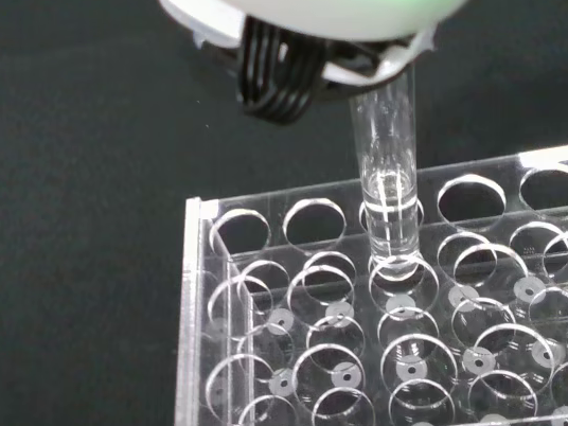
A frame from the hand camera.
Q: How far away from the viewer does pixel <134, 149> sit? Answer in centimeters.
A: Depth: 33.1 cm.
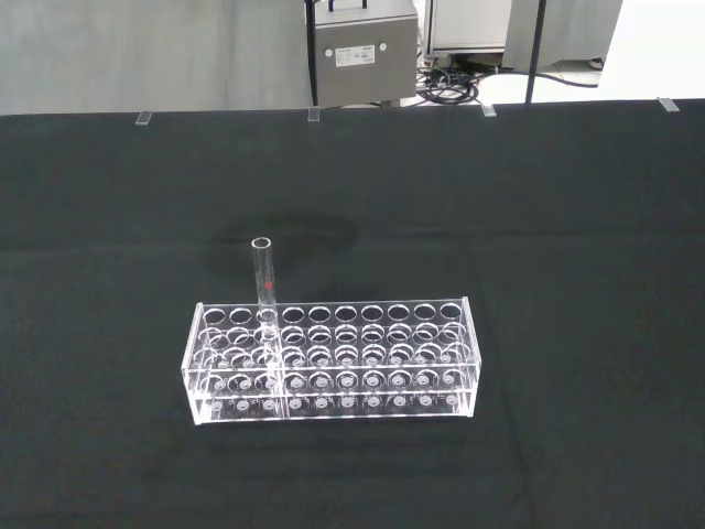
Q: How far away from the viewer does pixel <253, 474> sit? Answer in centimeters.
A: Depth: 56.4 cm.
